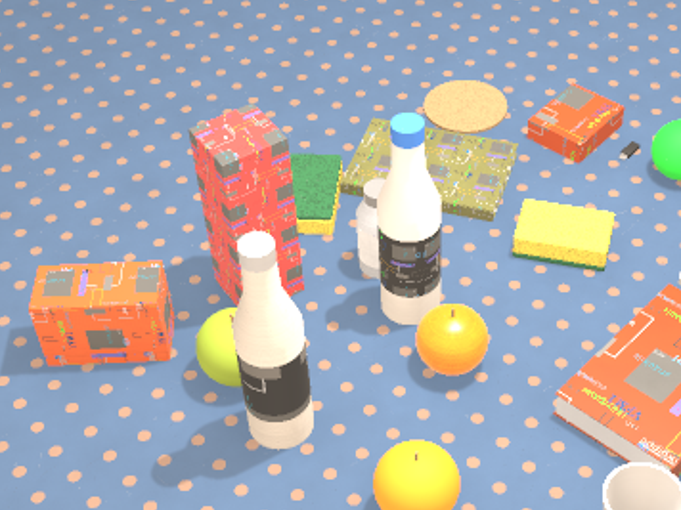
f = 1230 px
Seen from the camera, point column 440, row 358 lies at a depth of 1.140 m.
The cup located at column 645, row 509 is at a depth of 1.025 m.
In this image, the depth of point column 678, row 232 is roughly 1.301 m.
